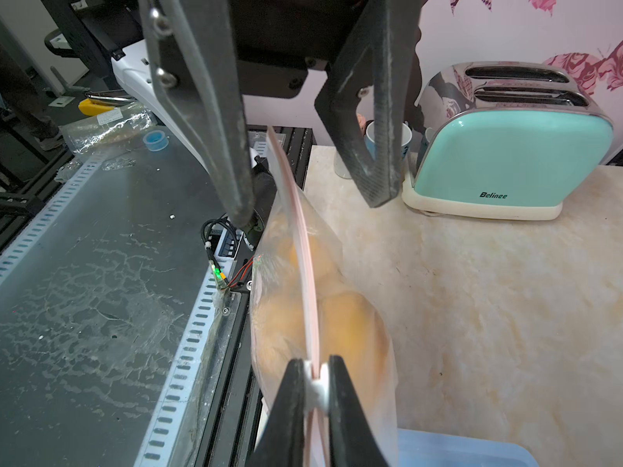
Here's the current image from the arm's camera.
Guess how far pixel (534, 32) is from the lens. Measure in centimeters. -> 44.1 centimeters
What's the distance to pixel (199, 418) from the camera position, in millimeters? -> 335 millimeters
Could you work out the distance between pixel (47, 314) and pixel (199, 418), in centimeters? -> 29.3 centimeters
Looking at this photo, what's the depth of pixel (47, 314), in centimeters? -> 41.3 centimeters
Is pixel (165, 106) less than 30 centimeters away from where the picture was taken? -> yes
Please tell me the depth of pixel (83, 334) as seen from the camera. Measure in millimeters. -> 394 millimeters
